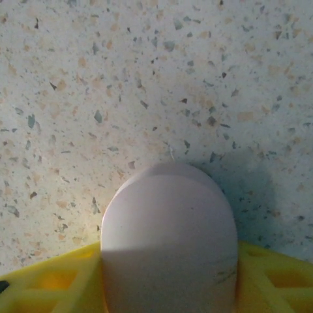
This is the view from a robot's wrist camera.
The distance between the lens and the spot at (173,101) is 8.9 cm.
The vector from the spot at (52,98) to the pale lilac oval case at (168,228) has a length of 6.3 cm.
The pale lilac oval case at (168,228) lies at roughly 7.2 cm from the camera.
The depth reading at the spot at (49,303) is 5.8 cm.
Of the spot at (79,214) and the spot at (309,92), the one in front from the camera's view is the spot at (309,92).
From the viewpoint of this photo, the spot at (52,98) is 9.5 cm away.
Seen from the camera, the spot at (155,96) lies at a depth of 9.0 cm.
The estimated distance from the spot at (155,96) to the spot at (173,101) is 0.6 cm.
